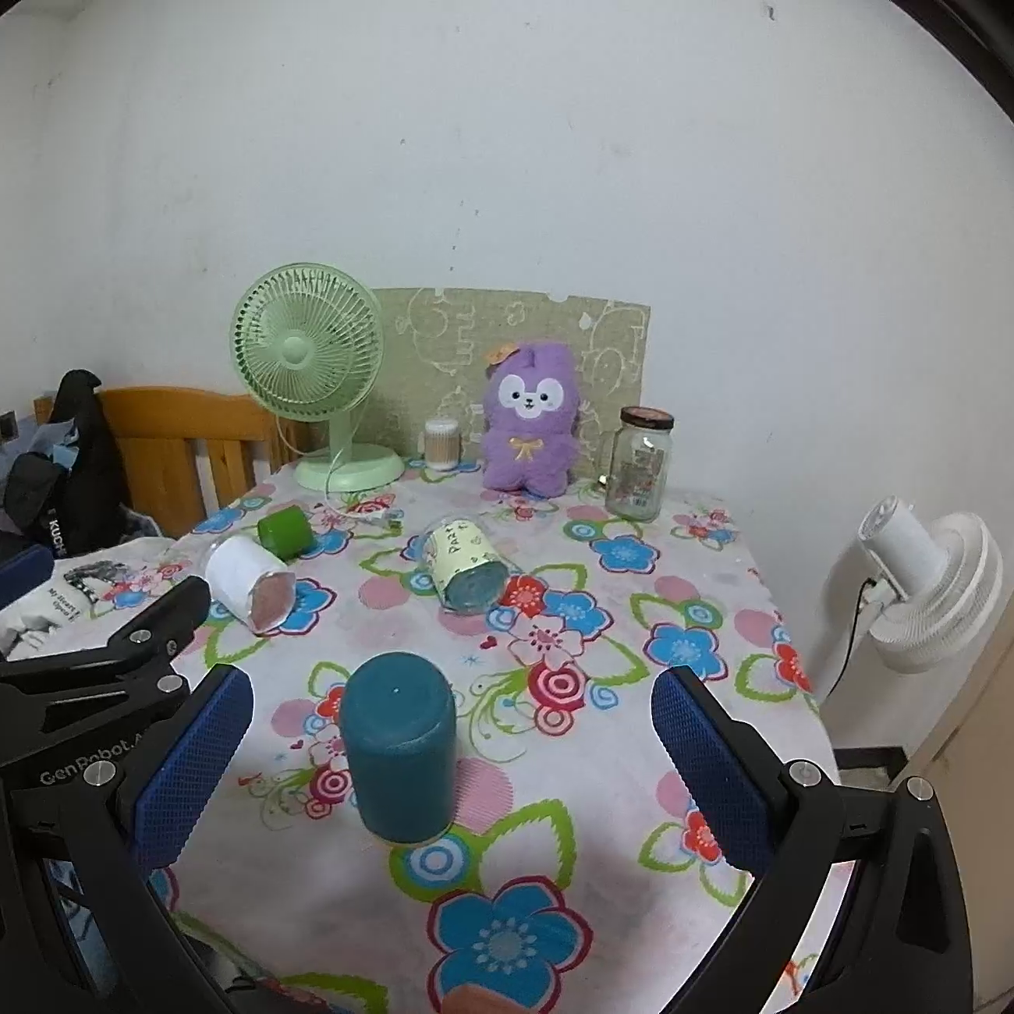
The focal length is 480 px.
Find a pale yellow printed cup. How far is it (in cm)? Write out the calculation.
Location: (462, 564)
Edge pixels: (434, 527), (490, 609)
Apparent span = sqrt((490 - 434)^2 + (609 - 527)^2) = 99 px
Real span ≈ 9.1 cm
Depth = focal length * real span / apparent span = 480 * 9.1 / 99 = 44.1 cm
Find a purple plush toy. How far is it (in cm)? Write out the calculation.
Location: (528, 422)
Edge pixels: (484, 418), (579, 419)
Apparent span = sqrt((579 - 484)^2 + (419 - 418)^2) = 95 px
Real span ≈ 13.6 cm
Depth = focal length * real span / apparent span = 480 * 13.6 / 95 = 68.7 cm
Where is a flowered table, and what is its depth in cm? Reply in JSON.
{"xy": [711, 547], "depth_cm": 54.8}
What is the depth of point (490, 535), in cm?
56.9
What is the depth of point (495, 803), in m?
0.262
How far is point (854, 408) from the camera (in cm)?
56.7
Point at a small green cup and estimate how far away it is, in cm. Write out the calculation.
Location: (285, 531)
Edge pixels: (274, 511), (297, 557)
Apparent span = sqrt((297 - 274)^2 + (557 - 511)^2) = 51 px
Real span ≈ 5.7 cm
Depth = focal length * real span / apparent span = 480 * 5.7 / 51 = 53.6 cm
